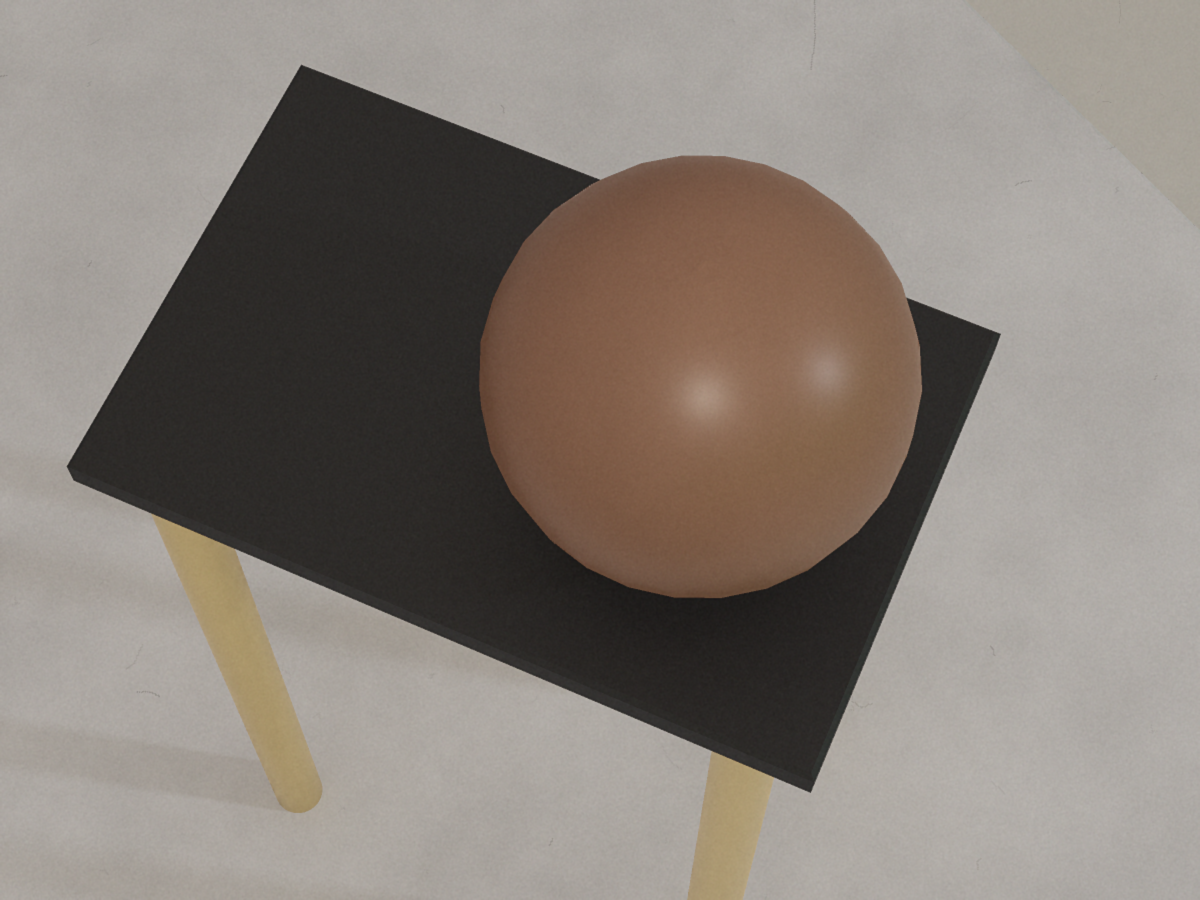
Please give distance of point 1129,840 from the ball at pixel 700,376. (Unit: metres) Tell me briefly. Straight line: 0.290 m.
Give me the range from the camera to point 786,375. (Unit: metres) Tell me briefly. Close to 0.325 m.
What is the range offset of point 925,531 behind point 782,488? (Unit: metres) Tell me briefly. Close to 0.272 m.
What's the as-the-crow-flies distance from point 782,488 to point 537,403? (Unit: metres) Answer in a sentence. My estimate is 0.037 m.
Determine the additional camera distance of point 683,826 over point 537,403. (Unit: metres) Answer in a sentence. That's about 0.236 m.
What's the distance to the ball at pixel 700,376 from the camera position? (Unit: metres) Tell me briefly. 0.324 m.
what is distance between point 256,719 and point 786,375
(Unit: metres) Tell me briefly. Looks like 0.214 m.
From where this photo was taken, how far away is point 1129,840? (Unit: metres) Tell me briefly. Close to 0.570 m.
